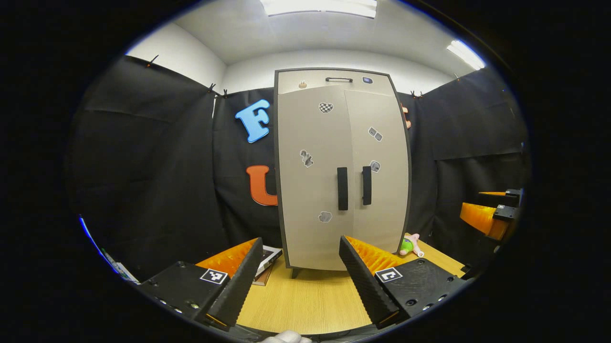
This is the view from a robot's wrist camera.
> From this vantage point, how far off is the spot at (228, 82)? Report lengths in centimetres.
128.3 cm
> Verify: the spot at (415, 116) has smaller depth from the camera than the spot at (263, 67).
yep
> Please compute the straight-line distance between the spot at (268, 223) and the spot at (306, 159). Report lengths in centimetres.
74.7 cm
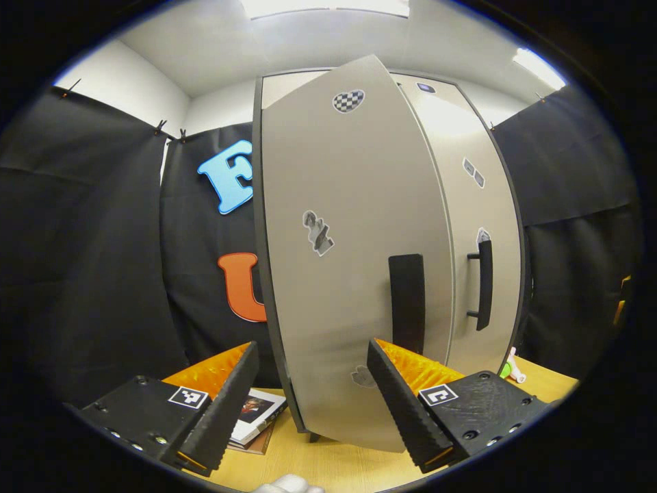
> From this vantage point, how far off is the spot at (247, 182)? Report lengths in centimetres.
82.0 cm
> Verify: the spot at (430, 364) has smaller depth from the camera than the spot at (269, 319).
yep
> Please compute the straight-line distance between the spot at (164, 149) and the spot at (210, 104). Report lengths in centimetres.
82.0 cm
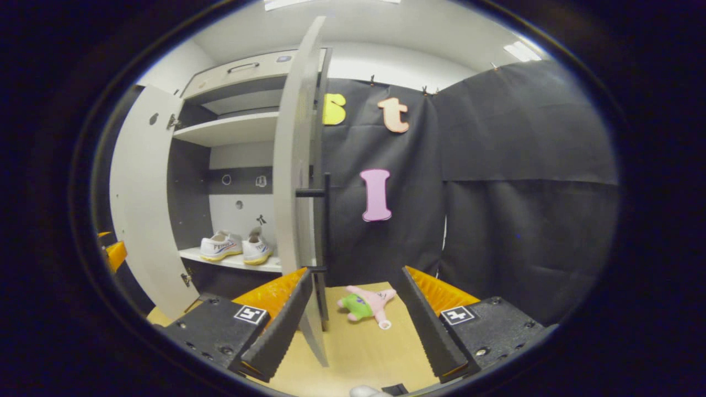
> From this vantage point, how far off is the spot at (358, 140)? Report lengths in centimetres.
94.3 cm
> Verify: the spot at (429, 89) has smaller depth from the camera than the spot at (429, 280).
nope
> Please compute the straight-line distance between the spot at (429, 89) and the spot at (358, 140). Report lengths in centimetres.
74.8 cm
